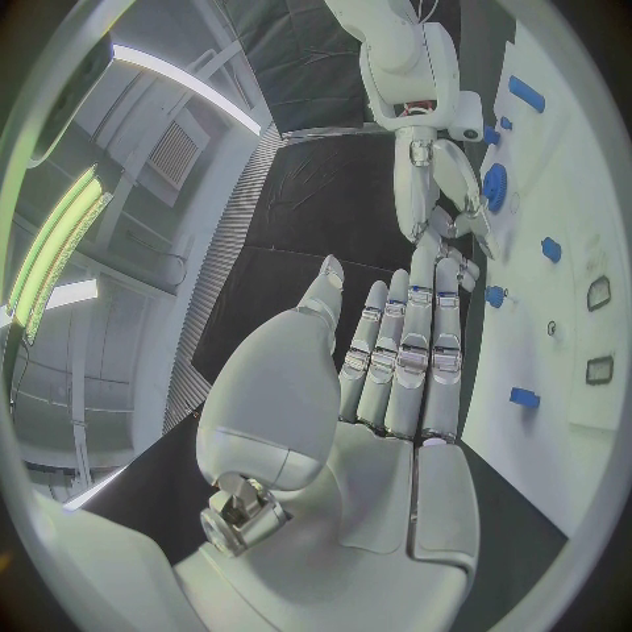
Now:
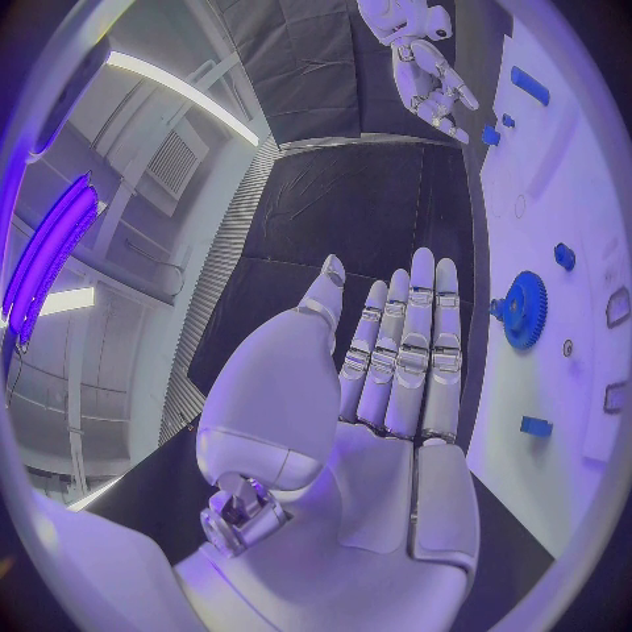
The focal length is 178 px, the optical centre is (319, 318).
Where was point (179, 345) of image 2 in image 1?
[183, 334]
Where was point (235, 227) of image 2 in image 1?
[237, 216]
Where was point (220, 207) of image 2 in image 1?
[222, 196]
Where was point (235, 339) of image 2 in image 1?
[238, 326]
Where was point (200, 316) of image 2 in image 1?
[204, 306]
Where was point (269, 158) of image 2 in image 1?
[271, 148]
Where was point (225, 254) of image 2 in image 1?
[229, 244]
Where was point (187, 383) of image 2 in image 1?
[191, 372]
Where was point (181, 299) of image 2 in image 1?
[183, 289]
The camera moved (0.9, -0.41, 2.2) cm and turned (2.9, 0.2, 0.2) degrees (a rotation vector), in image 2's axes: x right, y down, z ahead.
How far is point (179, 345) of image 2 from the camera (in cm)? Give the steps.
Same point in image 1: (183, 334)
Lens distortion: too large to triangulate
Depth ≈ 121.8 cm
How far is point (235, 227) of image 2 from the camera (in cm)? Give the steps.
Same point in image 1: (237, 216)
Lens distortion: too large to triangulate
Depth ≈ 121.7 cm
